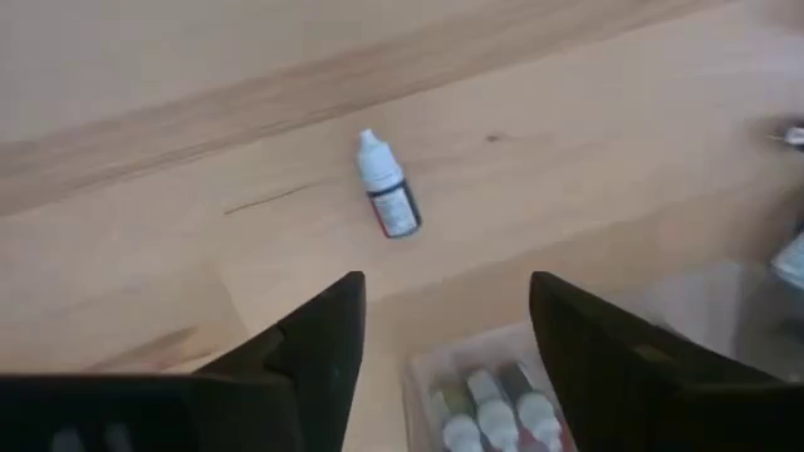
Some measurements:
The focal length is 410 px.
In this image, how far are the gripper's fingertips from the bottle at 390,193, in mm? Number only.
73
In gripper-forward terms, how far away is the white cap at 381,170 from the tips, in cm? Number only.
7.1
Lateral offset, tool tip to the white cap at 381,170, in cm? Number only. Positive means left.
1.9
